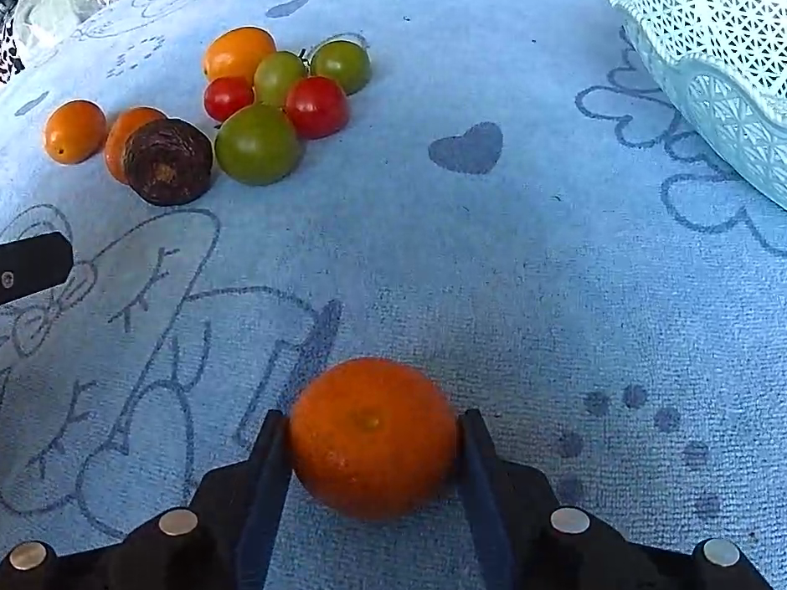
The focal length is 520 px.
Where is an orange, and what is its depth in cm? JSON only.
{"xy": [372, 426], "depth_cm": 10.6}
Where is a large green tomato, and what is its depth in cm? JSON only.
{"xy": [256, 142], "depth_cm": 19.9}
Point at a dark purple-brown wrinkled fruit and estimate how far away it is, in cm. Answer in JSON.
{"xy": [167, 157], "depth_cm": 20.1}
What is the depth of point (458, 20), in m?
0.296
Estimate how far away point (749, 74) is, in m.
0.199
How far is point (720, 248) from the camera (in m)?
0.148
